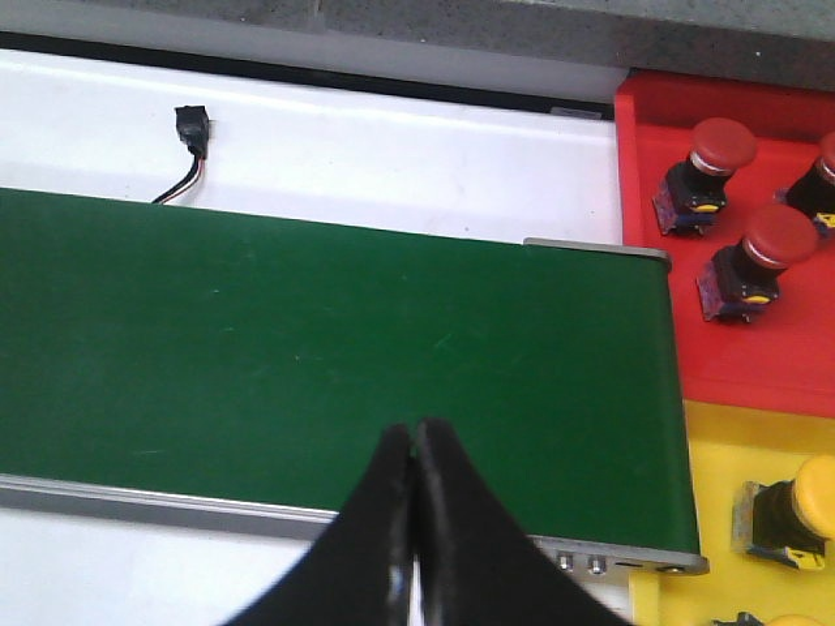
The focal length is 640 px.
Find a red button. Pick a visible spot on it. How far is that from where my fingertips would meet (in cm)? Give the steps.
Where the fingertips would meet: pixel (429, 474), depth: about 11.7 cm
Red button: pixel (723, 142), depth: about 37.2 cm
Forward = object depth - fingertip depth = 37.2 - 11.7 = 25.5 cm
Right of the fingertips: about 17.5 cm
Down from the fingertips: about -12.1 cm
Straight-line distance = sqrt(forward^2 + right^2 + down^2) = sqrt(25.5^2 + 17.5^2 + (-12.1)^2) = 33.2 cm
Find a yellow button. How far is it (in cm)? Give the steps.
Location: (813, 489)
Edges: (814, 457), (814, 531)
Size in the image = 531 - 457 = 74 px
Actual size: about 3.1 cm
Distance = focal length * actual size / size in the image = 640 * 3.1 / 74 = 26.8 cm
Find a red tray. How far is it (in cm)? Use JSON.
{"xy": [773, 361], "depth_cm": 38.6}
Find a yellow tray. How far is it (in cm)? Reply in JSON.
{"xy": [737, 444], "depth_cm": 35.8}
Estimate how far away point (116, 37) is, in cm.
48.6
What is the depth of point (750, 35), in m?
0.40
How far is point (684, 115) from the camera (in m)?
0.47
